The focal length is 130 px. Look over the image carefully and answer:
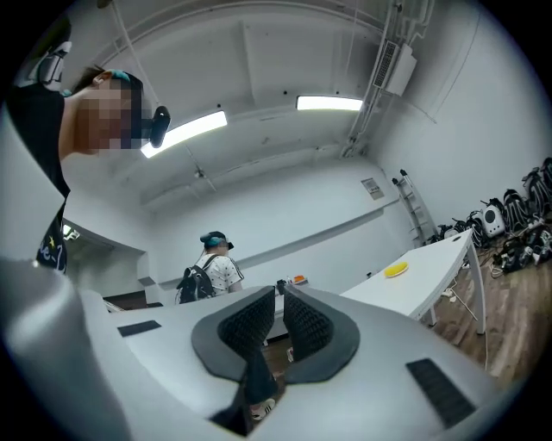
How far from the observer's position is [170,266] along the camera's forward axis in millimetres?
2178

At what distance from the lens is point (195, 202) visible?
2704 millimetres

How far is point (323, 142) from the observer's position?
101.54 inches

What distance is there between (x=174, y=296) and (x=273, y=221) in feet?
8.366

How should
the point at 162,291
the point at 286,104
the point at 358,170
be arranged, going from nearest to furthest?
the point at 286,104 < the point at 162,291 < the point at 358,170

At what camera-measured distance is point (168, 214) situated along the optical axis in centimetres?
264.0

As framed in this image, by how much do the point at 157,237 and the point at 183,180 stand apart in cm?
148.1

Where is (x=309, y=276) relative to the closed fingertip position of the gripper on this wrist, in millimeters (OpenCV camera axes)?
(613, 913, 2058)

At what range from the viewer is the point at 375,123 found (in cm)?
228.0

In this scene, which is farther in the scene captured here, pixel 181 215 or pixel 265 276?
pixel 181 215

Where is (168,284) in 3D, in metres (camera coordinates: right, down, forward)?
(-2.222, 1.326, 2.125)

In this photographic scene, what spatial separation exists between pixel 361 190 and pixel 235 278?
3045 millimetres

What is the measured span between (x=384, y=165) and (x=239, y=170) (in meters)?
3.586

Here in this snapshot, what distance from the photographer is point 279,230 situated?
2.364 meters

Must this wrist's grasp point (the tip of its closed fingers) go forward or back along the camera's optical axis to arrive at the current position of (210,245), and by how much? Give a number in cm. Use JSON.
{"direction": "forward", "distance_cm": 89.8}

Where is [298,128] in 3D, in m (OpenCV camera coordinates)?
(0.485, -1.877, 2.288)

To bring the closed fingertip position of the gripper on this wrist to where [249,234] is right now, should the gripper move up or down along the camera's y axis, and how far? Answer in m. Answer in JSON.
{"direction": "down", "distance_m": 0.191}

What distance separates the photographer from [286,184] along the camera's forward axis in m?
2.724

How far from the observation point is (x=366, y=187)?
261.7 centimetres

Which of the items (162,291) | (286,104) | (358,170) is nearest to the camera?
(286,104)

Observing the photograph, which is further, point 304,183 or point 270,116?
point 304,183

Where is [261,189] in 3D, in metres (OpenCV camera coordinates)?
(-0.277, -0.672, 2.715)

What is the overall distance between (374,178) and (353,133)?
4.047 feet

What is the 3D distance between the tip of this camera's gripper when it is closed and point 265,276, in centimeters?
230.7

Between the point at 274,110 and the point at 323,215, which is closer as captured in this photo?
the point at 274,110

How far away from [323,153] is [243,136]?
1851 mm

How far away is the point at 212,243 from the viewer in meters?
1.000
